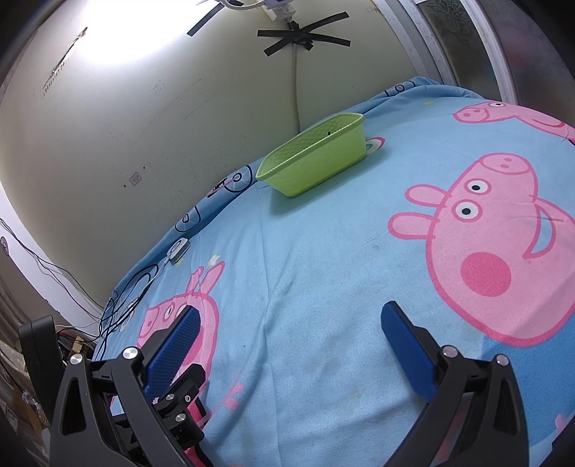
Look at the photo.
(1) i need the depth for the surface at column 241, row 230
Measure in cm. Roughly is fine. Digits only.
Solution: 33
(2) Next, the distance between the green basket seen at column 317, row 158 and the surface at column 368, row 132. Measure in cm. Roughly is fine. Digits only.
Solution: 16
(3) camera to the green basket seen at column 317, row 158 distance pls
Measure in cm. Roughly is fine. Digits only.
Solution: 26
(4) At what distance from the camera does the surface at column 395, row 97 appear (cm)? Roughly is fine. Digits only.
Solution: 36
